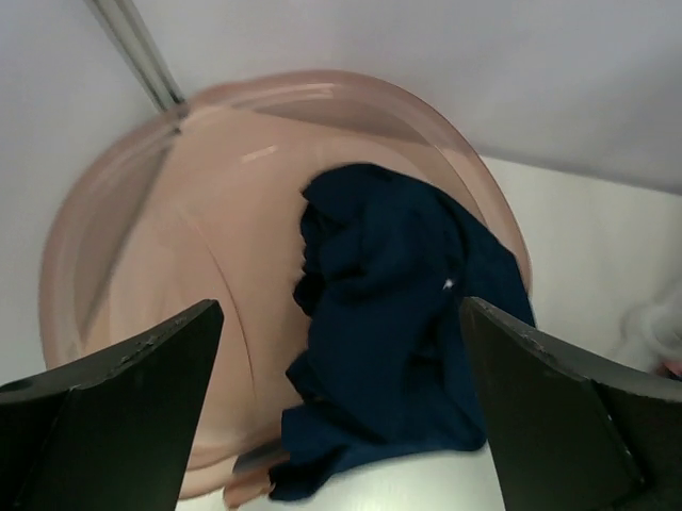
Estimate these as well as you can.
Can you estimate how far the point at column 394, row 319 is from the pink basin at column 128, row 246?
12.1 inches

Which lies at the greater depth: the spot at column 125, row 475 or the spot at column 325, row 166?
the spot at column 325, row 166

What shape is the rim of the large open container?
Rounded, roughly oval

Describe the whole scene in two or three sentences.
A crumpled piece of dark navy fabric is draped over the edge of a pinkish, rounded basin and onto a pale surface. Two black gripper fingers reach in from the lower left and lower right. Plain pale gray-white surfaces fill the background.

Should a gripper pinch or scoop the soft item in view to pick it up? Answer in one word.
Pinch

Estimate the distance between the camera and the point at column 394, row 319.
12.8 inches

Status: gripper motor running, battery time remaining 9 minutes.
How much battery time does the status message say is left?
9 minutes

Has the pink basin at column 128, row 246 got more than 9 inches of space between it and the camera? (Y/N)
Y

